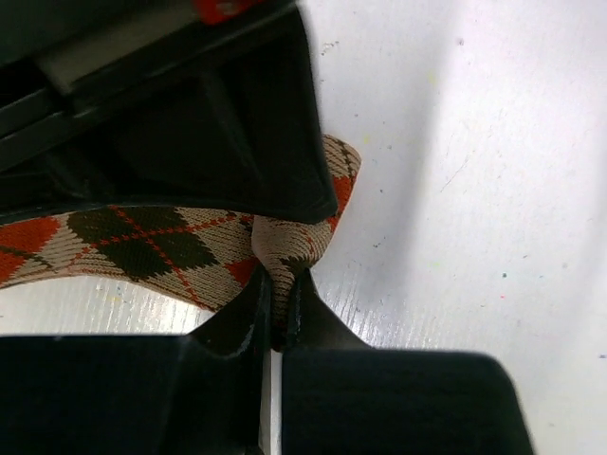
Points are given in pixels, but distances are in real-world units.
Kindly provide the distance between the point at (435, 111) and the point at (573, 193).
3.1 in
How far do you reckon the point at (113, 34) is from the point at (575, 287)?
8.1 in
What's the depth of the point at (191, 157) in this frame?
3.8 in
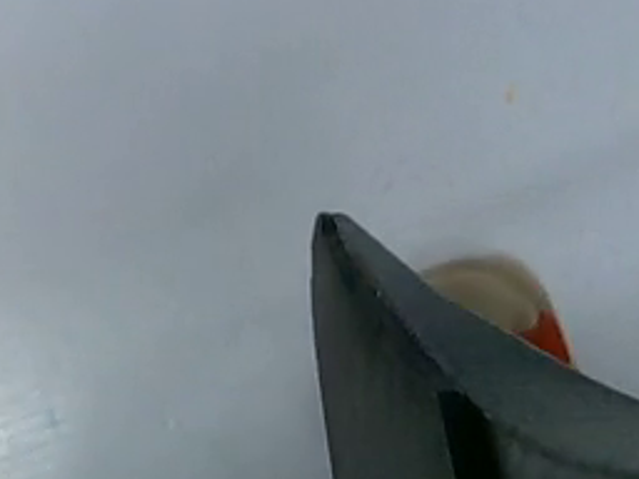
Kindly provide the distance between the point at (495, 123) and the point at (23, 43).
7.1 in
How far do you reckon the point at (612, 61) is from the point at (348, 275)?
11.9 in
What's the depth of the point at (348, 275) in this frame?
4.9 in
